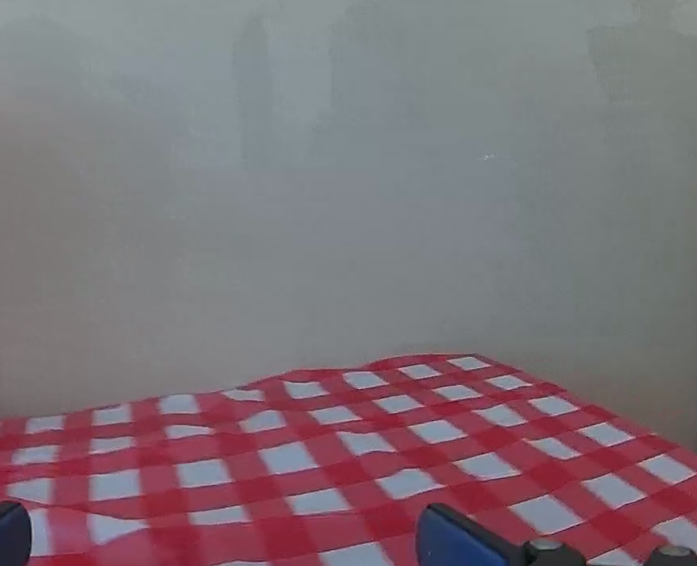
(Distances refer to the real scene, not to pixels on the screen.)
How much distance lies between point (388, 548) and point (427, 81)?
0.448 meters

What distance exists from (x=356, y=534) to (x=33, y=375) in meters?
0.329

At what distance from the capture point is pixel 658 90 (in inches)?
27.60

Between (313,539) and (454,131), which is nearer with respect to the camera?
(313,539)

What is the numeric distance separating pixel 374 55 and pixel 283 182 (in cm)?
15.8

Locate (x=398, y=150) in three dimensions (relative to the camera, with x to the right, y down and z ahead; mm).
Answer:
(51, -128, 566)

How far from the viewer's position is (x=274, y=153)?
52.1 cm

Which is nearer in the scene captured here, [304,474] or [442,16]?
[304,474]

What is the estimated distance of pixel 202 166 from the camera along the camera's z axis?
19.63 inches

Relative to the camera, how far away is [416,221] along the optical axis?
581 millimetres

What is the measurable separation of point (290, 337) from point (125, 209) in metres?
0.188

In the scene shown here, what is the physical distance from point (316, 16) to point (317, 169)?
0.486 ft

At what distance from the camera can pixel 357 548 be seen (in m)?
0.272

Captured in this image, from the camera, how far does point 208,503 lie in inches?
12.38

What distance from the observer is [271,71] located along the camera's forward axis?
0.512 metres

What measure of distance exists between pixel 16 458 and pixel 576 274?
60.5 cm

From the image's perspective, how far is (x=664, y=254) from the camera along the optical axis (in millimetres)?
732

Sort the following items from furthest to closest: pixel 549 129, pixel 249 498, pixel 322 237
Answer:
1. pixel 549 129
2. pixel 322 237
3. pixel 249 498

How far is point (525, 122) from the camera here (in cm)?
62.0

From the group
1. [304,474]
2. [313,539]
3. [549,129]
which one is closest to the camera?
[313,539]

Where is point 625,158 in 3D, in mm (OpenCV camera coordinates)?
(353, -163, 685)

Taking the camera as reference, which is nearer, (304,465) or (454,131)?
(304,465)

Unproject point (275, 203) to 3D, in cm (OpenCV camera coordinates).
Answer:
(-6.3, -7.1, 52.6)
